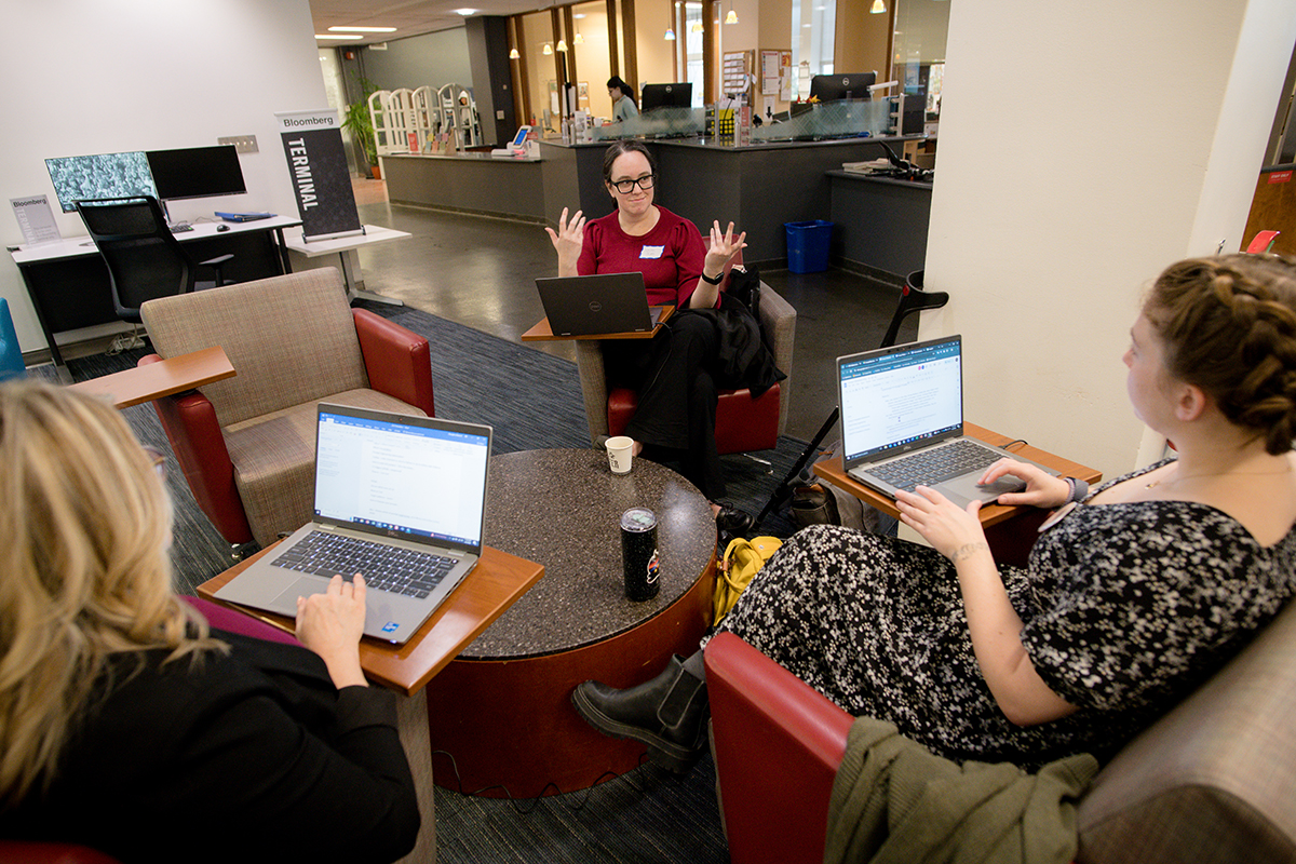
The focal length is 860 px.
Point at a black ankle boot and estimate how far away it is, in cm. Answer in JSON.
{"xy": [652, 714], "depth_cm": 144.9}
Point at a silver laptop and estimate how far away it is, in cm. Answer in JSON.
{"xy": [381, 518], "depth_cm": 135.1}
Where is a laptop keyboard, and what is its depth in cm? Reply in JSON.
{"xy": [367, 563], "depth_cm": 131.0}
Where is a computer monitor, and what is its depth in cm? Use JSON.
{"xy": [99, 176], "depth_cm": 406.7}
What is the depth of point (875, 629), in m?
1.32
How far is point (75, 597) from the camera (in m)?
0.81
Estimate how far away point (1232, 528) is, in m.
0.99
